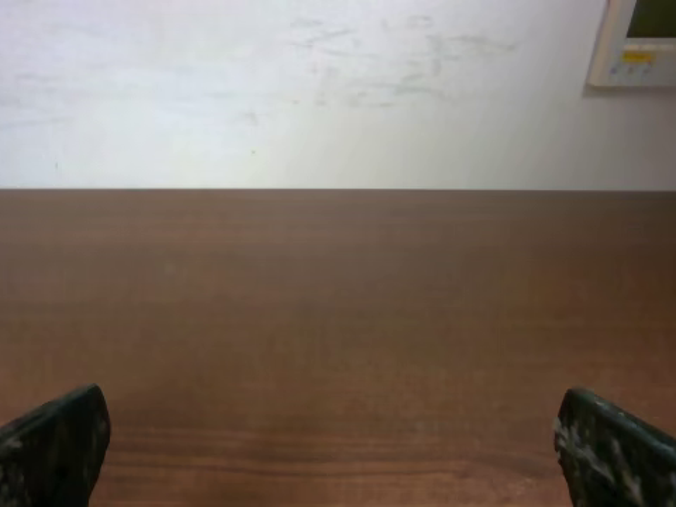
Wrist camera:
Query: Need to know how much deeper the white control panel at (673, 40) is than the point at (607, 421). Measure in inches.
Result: 18.7 inches.
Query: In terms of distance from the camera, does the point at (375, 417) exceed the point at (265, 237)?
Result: Nope.
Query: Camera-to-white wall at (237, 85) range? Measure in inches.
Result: 21.8 inches.
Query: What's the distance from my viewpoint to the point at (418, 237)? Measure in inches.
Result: 20.6 inches.
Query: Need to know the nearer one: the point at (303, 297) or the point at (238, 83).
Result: The point at (303, 297).
